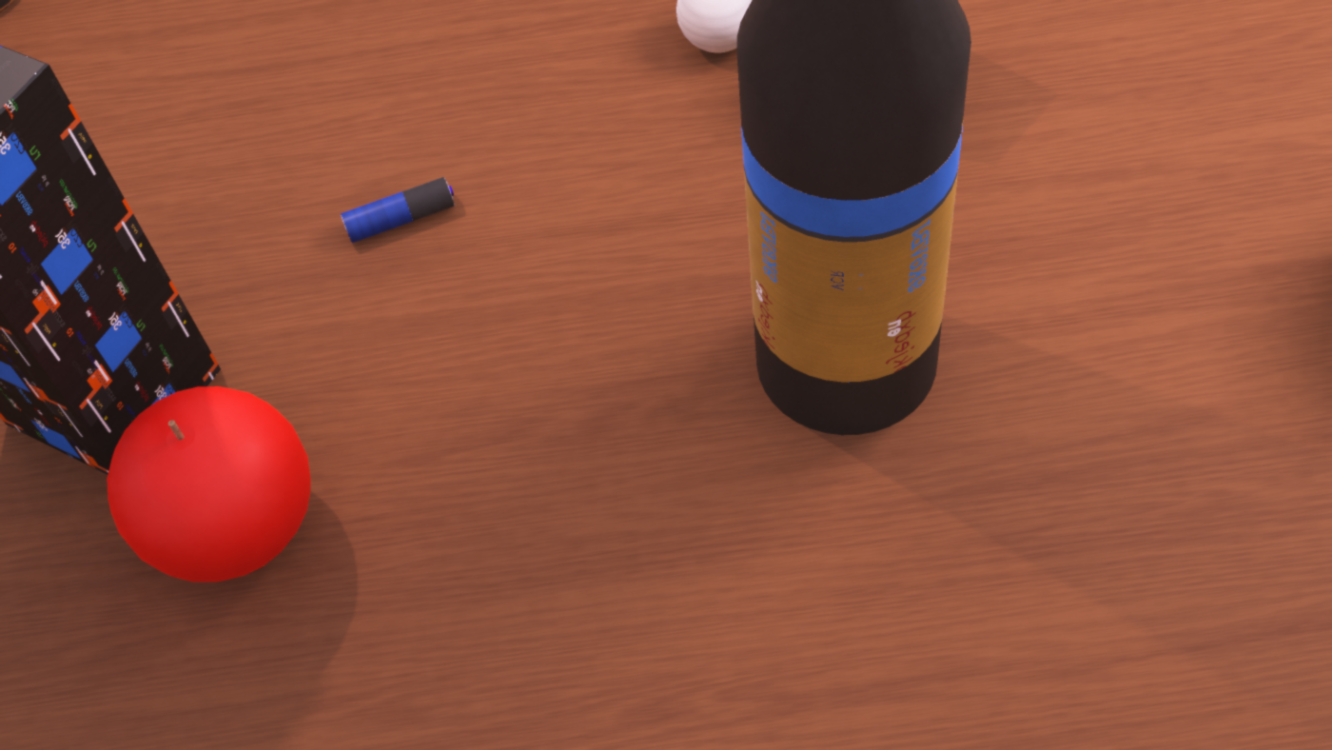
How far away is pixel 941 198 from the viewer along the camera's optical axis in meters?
0.554

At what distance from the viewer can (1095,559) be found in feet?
2.030

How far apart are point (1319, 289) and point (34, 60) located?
0.512 m

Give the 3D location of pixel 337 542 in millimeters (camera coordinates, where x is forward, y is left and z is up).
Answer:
(650, 133, -67)

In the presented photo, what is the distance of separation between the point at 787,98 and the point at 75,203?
26.4 cm

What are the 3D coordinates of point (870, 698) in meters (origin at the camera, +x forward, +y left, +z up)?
(0.595, -0.075, -0.119)

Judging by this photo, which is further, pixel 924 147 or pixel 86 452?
pixel 86 452

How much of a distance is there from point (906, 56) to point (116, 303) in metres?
0.322

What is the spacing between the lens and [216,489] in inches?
23.36

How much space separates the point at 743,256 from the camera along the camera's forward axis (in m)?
0.713

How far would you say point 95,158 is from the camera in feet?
1.912

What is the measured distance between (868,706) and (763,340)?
148 mm

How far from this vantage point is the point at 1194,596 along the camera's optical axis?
607mm

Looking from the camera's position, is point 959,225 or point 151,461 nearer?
point 151,461

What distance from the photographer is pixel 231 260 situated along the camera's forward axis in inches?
28.97

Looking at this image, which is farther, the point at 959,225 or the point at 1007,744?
the point at 959,225

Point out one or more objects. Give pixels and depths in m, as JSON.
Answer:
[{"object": "battery", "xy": [398, 209], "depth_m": 0.728}]

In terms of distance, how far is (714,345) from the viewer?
0.688 m
